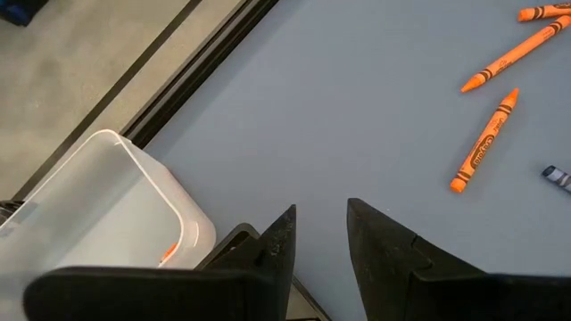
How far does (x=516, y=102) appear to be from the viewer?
0.707 ft

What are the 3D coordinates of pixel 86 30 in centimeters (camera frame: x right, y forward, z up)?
(-124.6, 176.1, 82.0)

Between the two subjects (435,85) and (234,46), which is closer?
(435,85)

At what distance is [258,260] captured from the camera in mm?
60

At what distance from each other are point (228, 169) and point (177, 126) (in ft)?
0.26

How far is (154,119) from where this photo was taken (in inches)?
11.47

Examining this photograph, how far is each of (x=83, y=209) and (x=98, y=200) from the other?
0.01 metres

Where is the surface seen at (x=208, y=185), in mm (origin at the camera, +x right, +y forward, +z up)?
(-74, 267, -20)

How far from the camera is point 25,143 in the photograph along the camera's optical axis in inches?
64.08

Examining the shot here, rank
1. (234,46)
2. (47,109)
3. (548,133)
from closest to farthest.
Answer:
(548,133) < (234,46) < (47,109)

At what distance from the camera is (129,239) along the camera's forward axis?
0.891 feet

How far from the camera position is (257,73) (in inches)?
11.28

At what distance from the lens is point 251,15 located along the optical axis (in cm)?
29.7

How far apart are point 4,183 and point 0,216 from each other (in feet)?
6.04

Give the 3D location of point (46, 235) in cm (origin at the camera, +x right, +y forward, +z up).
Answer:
(-22.0, 26.0, -6.6)

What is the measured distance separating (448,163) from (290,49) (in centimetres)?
17.7

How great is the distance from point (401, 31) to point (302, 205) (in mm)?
179

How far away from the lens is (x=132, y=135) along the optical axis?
0.946 feet

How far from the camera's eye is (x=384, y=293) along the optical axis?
73 mm

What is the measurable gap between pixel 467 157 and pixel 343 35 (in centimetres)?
15.4

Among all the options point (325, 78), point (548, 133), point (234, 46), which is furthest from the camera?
point (234, 46)

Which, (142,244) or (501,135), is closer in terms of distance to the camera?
(501,135)

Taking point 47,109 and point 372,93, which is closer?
point 372,93
